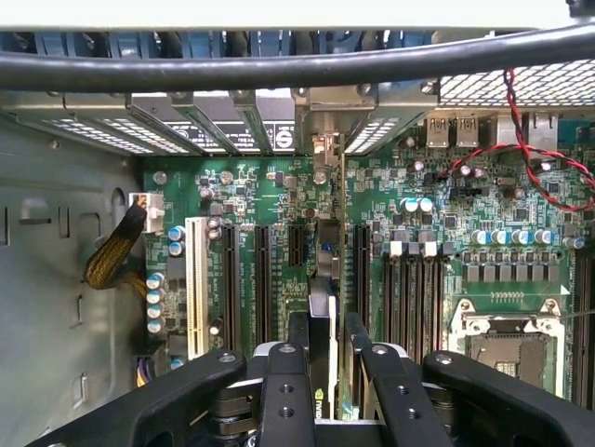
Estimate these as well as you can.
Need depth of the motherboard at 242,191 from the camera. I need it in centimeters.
23.0 cm

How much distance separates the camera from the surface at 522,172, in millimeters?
231 mm

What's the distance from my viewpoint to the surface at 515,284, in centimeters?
23.3 cm

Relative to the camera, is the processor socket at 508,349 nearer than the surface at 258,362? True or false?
false

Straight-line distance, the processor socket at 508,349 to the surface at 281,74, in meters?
0.235 m

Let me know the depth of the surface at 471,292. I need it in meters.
0.233 m

